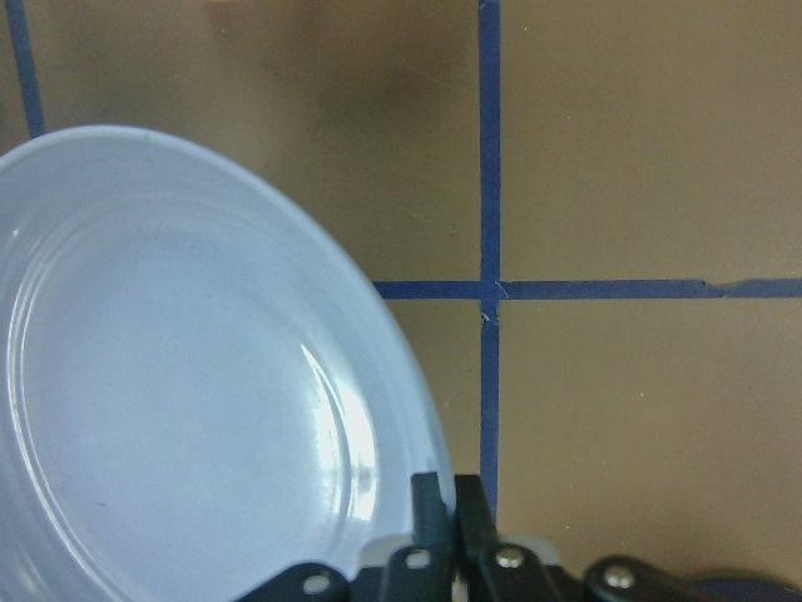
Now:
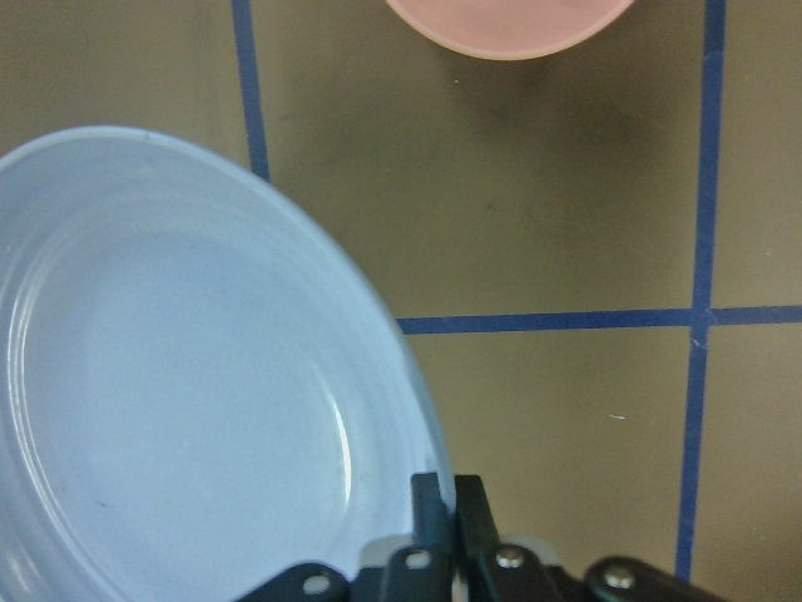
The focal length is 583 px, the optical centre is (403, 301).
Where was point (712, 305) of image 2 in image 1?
[501, 277]
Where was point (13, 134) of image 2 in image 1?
out of view
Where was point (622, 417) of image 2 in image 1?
hidden
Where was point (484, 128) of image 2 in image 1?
[256, 81]
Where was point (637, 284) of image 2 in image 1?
[422, 252]
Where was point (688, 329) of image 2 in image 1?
[478, 302]
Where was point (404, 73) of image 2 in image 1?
[171, 20]
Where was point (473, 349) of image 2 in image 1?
hidden
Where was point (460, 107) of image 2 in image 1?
[230, 57]
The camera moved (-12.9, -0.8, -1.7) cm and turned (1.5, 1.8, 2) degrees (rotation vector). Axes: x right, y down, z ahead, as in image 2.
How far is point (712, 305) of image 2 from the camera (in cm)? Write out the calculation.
Same point in image 1: (501, 277)
Lens distortion: small
With the camera's turn undone = (501, 277) rotated by (-1.5, -1.8, -2) degrees = (482, 289)
Parallax in x = 482 - 712 = -230 px
Pixels from centre = 482 - 403 = 79 px
Depth = (focal length * move right - pixels from centre * move ahead) / parallax = (583 * (-12.9) - 79 * (-1.7)) / (-230) = (-7520.7 - (-134.3)) / (-230) = -7386.4 / (-230) = 32.1 cm
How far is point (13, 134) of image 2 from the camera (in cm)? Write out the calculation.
Same point in image 1: out of view, so can't triangulate
Estimated depth ~ 32.8 cm
